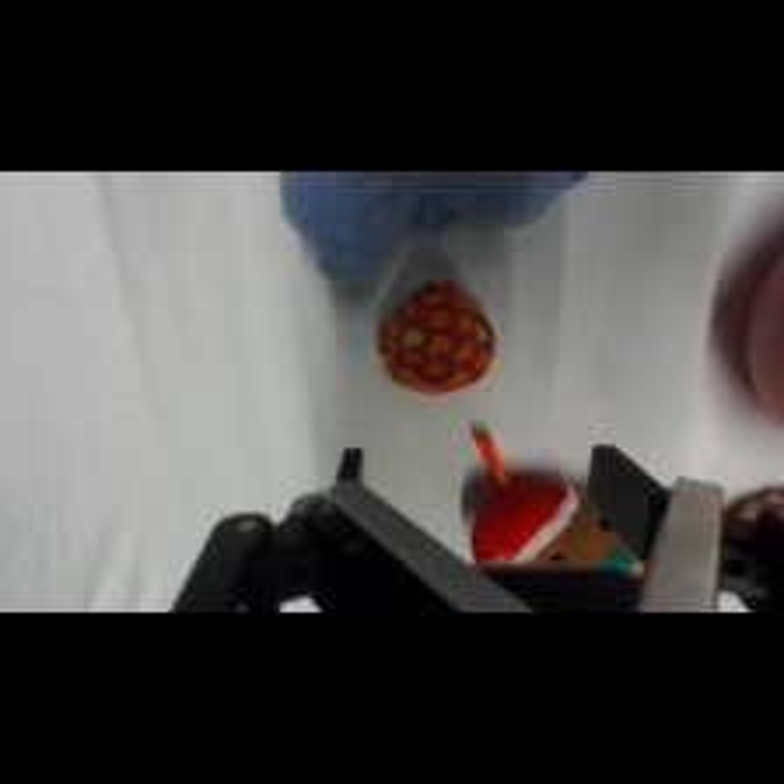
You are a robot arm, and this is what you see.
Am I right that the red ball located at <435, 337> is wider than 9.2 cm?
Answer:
no
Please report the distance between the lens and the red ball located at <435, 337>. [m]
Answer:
The red ball located at <435, 337> sits about 0.224 m away.
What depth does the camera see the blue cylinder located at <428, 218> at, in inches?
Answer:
Its depth is about 8.7 in.
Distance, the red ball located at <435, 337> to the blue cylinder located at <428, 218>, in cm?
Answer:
Approximately 6.2 cm.
